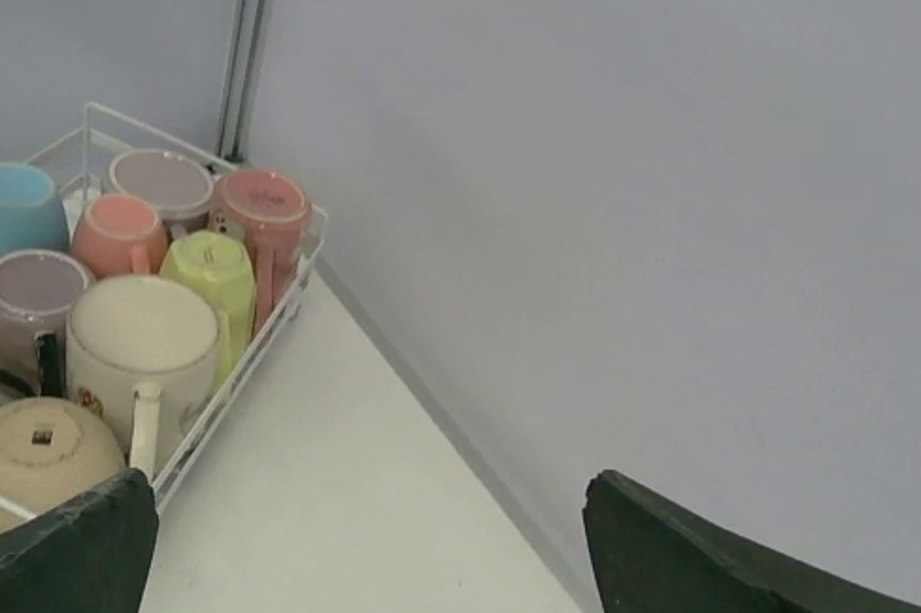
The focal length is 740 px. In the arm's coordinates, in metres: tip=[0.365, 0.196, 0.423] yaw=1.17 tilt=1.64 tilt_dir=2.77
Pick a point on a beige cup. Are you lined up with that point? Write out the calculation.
Beige cup: pixel (142, 332)
Going straight down, the gripper lands: below the picture
Offset right in the picture ≈ -0.090 m
Offset up in the picture ≈ 0.283 m
Picture right, in the arm's axes = (cos(yaw), sin(yaw)) = (cos(1.17), sin(1.17)) = (0.390, 0.921)
Picture up, in the arm's axes = (-sin(yaw), cos(yaw)) = (-0.921, 0.390)
Move = offset right × picture right + offset up × picture up = -0.090 × (0.390, 0.921) + 0.283 × (-0.921, 0.390) = (-0.296, 0.027) m
New position = tip + move = (0.365, 0.196) + (-0.296, 0.027) = (0.069, 0.223) m
Length of the move = √((-0.296)² + 0.027²) = 0.297 m
Lined up (within 0.02 m)? 0.297 ≥ 0.02, so no
